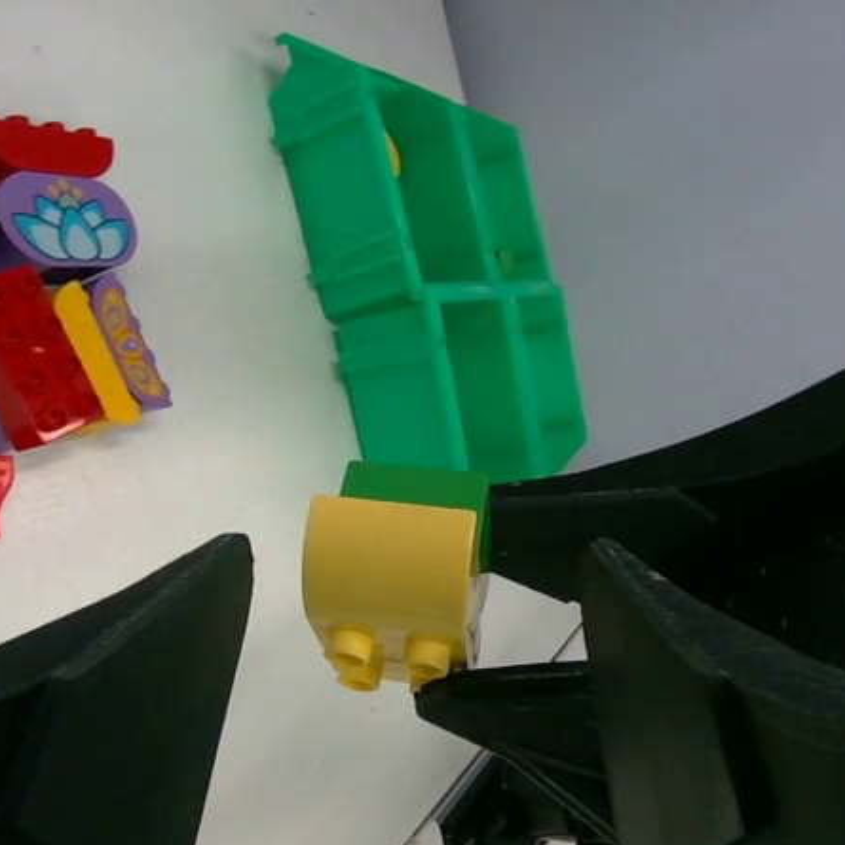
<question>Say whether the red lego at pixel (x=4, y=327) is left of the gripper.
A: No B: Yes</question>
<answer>B: Yes</answer>
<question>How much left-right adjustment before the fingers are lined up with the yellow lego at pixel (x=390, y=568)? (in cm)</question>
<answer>Left 0.3 cm.</answer>
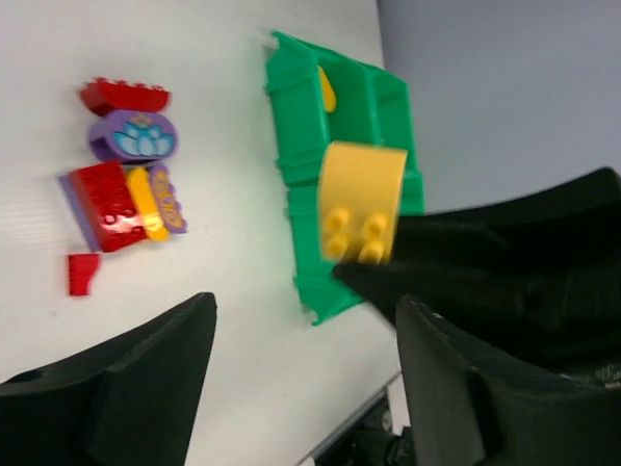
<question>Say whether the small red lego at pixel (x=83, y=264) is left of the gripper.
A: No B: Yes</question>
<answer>B: Yes</answer>
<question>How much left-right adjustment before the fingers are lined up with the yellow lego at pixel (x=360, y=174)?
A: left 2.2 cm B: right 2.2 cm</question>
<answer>B: right 2.2 cm</answer>
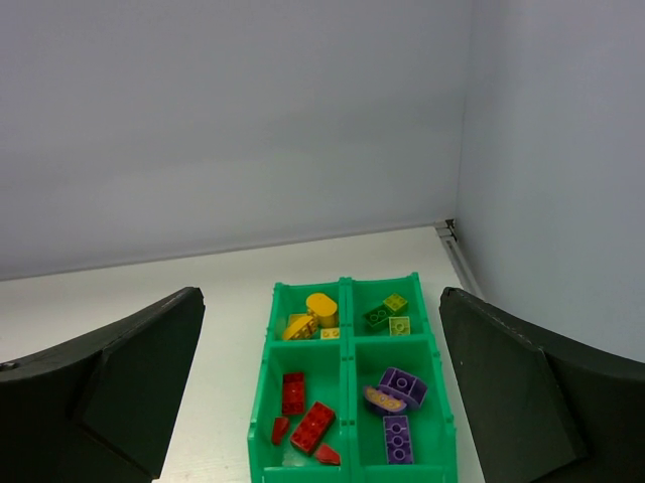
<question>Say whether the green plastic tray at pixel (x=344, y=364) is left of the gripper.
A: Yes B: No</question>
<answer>B: No</answer>
